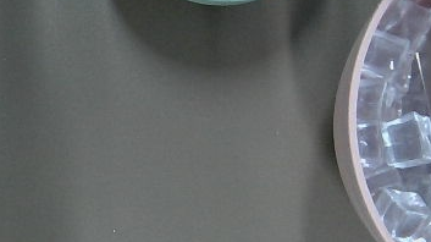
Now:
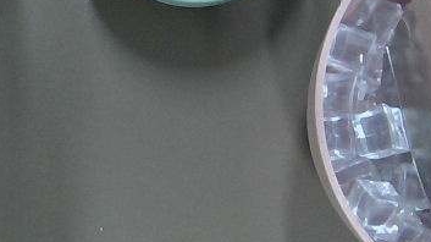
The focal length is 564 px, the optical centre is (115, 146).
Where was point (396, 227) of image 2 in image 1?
[423, 240]
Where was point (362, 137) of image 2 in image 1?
[388, 145]
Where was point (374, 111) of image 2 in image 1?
[403, 119]
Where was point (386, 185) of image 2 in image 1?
[413, 195]
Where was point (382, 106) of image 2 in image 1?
[413, 114]
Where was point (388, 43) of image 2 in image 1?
[419, 49]
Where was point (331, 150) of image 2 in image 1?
[358, 158]
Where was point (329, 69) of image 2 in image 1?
[358, 74]
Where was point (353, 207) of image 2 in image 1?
[380, 217]
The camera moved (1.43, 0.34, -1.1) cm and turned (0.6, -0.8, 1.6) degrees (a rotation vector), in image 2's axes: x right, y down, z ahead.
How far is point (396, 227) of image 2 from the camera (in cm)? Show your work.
Match in image 1: (423, 240)
Lens distortion: small
Corrected for the turn = (423, 240) rotated by (-0.6, 0.8, -1.6) degrees = (436, 238)
Disparity in x = 436 - 396 = 40 px
Pixels from centre = 436 - 115 = 321 px
Depth = (focal length × move right - pixels from centre × move ahead) / disparity = (564 × 1.43 - 321 × (-1.1)) / 40 = (806.52 - (-353.1)) / 40 = 1159.62 / 40 = 29.0 cm
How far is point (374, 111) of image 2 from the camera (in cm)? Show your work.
Match in image 1: (403, 119)
Lens distortion: small
Corrected for the turn = (403, 119) rotated by (-0.6, 0.8, -1.6) degrees = (412, 117)
Disparity in x = 412 - 374 = 38 px
Pixels from centre = 412 - 115 = 297 px
Depth = (focal length × move right - pixels from centre × move ahead) / disparity = (564 × 1.43 - 297 × (-1.1)) / 38 = (806.52 - (-326.7)) / 38 = 1133.22 / 38 = 29.8 cm
